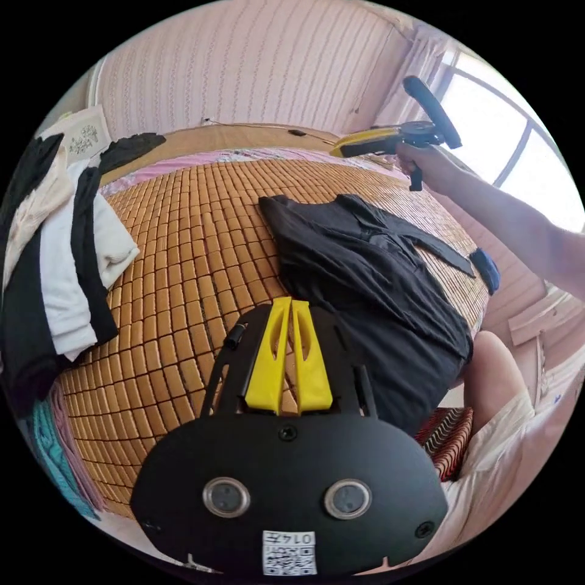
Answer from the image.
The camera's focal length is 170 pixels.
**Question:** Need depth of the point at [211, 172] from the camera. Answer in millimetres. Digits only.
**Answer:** 486

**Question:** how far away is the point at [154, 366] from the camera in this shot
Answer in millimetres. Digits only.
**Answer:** 200

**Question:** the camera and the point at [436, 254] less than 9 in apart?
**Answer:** no

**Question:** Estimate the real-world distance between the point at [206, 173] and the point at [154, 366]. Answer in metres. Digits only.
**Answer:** 0.631

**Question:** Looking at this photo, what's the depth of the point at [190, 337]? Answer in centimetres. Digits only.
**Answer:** 23.8

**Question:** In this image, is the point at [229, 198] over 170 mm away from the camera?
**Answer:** yes

